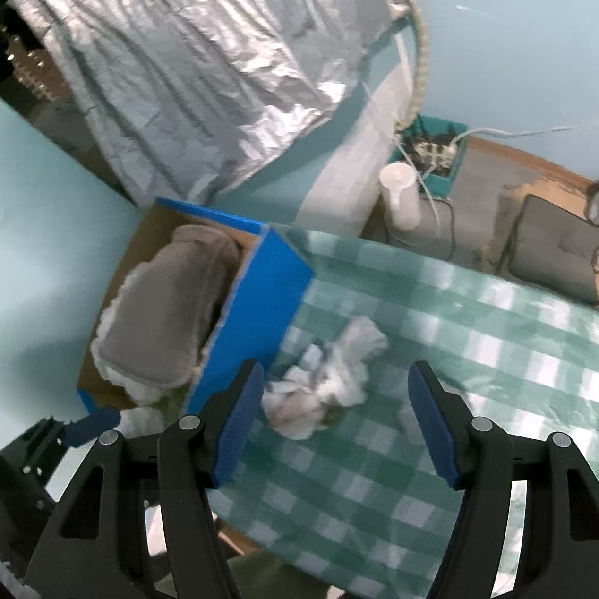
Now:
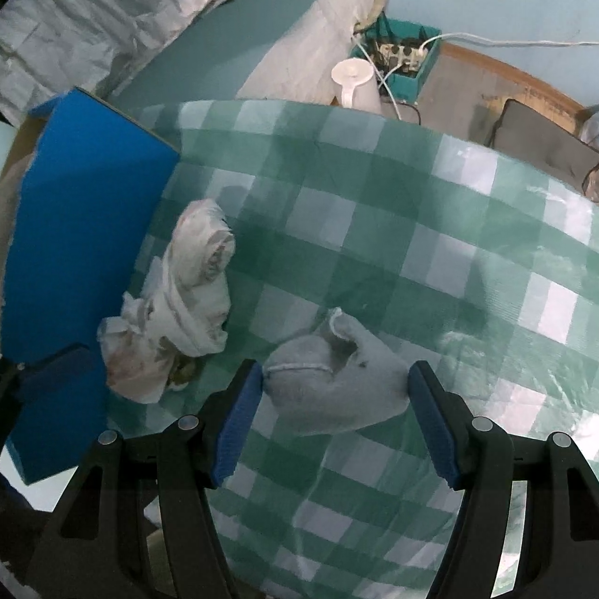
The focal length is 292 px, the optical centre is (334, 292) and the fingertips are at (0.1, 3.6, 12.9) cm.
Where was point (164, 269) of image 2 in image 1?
[336, 353]
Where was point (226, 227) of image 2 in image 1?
[382, 334]
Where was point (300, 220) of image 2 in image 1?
[408, 328]
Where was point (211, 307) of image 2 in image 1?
[361, 377]
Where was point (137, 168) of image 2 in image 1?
[294, 283]
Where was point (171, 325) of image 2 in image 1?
[340, 387]
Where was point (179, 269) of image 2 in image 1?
[347, 354]
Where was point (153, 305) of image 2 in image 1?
[328, 375]
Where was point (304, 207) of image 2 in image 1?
[411, 320]
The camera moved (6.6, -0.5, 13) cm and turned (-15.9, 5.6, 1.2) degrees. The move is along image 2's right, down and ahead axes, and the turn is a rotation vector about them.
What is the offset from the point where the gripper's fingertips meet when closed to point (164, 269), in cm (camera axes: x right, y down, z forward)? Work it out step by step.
In image 1: (336, 353)
Lens distortion: too large to triangulate
Estimated depth ≈ 13.4 cm
Right of the camera ≈ -8.9 cm
Down from the camera ≈ -1.2 cm
Offset = (right, down, depth) − fingertips = (-8.9, -1.2, 13.4) − (0.1, 3.6, 12.9) = (-9.0, -4.8, 0.5) cm
Would the fingertips close on that exact spot? no
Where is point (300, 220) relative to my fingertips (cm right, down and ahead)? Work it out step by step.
In image 1: (408, 328)
Lens distortion: too large to triangulate
Estimated depth ≈ 16.1 cm
Right of the camera = (x − centre x) × depth ÷ focal length = (300 − 334) × 16.1 ÷ 292 = -1.9 cm
Down from the camera = (y − centre y) × depth ÷ focal length = (220 − 292) × 16.1 ÷ 292 = -4.0 cm
Offset = (right, down, depth) − fingertips = (-1.9, -4.0, 16.1) − (0.1, 3.6, 12.9) = (-2.0, -7.6, 3.2) cm
Would the fingertips close on that exact spot? no
